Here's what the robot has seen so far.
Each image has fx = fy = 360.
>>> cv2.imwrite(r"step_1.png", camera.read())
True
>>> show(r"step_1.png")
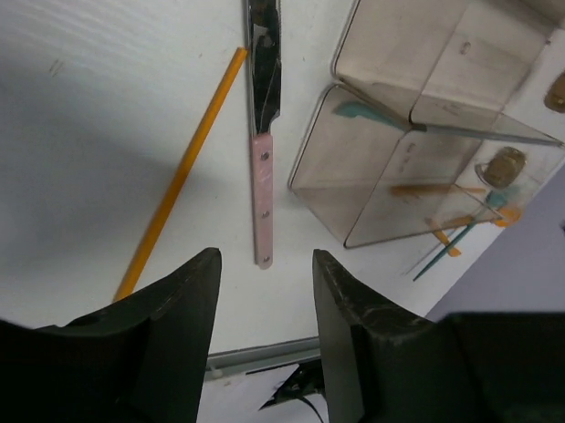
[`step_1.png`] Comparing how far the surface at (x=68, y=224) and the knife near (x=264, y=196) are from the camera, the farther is the knife near (x=264, y=196).
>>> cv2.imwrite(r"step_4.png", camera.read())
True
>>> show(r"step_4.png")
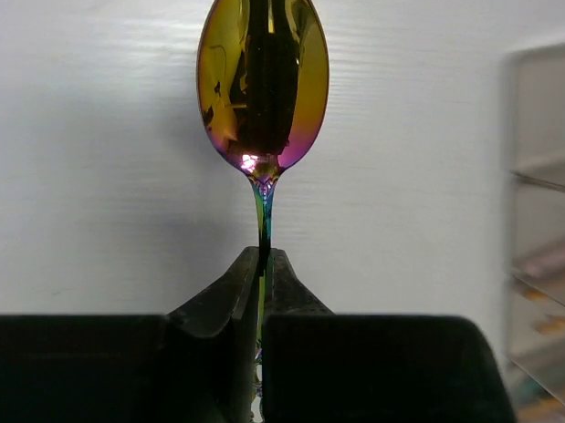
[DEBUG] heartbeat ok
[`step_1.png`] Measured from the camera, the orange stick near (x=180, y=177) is 0.192 meters away.
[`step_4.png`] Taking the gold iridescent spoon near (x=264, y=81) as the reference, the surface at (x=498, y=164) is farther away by 0.124 meters.
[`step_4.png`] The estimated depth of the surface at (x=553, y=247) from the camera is 0.263 meters.
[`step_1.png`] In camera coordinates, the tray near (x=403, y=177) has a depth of 0.318 meters.
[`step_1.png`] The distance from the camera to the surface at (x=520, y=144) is 0.329 meters.
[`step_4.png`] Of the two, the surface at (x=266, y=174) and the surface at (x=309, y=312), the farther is the surface at (x=266, y=174).
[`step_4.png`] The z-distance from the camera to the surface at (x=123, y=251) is 0.198 meters.
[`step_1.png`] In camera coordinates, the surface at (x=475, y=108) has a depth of 0.307 meters.
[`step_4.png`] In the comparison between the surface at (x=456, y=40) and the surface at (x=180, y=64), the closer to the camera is the surface at (x=180, y=64).
